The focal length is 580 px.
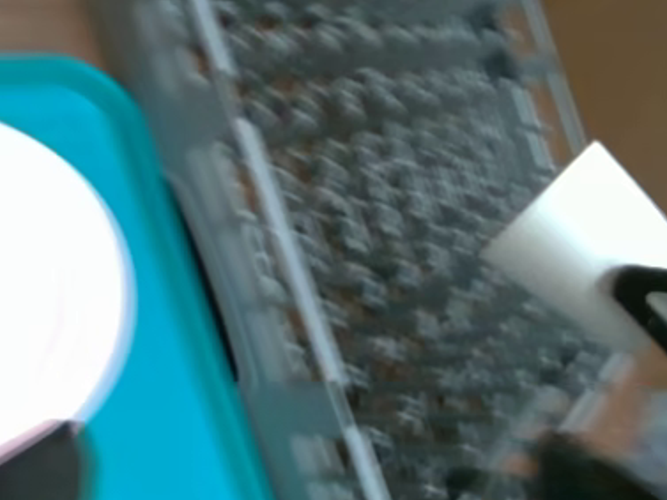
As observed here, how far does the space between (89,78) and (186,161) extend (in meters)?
0.08

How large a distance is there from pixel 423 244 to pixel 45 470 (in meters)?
0.49

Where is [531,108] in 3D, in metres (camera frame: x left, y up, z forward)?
(-0.225, 0.161, 0.660)

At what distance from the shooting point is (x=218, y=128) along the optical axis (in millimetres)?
335

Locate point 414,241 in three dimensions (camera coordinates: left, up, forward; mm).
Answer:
(-75, 8, 539)

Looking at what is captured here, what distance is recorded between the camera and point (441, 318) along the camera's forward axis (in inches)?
21.43

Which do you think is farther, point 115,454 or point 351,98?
point 351,98

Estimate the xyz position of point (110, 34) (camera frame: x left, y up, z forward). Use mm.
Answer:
(146, 142, 370)

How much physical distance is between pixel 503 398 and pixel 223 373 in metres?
0.32

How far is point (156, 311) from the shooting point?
1.209ft

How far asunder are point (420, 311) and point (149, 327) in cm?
25.5

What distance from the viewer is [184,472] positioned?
36.0 centimetres

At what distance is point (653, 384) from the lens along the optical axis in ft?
3.01

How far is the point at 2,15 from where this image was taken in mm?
340

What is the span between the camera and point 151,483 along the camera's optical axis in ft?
1.13

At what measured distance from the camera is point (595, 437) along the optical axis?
2.518ft

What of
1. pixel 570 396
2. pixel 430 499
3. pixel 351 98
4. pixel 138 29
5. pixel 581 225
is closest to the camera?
pixel 581 225

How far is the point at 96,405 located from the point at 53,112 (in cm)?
18.0

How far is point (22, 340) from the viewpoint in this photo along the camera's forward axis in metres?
0.30

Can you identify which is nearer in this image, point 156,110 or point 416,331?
point 156,110

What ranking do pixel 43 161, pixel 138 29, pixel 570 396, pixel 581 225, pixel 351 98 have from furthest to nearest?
pixel 570 396
pixel 351 98
pixel 138 29
pixel 43 161
pixel 581 225

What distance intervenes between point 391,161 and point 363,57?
99mm
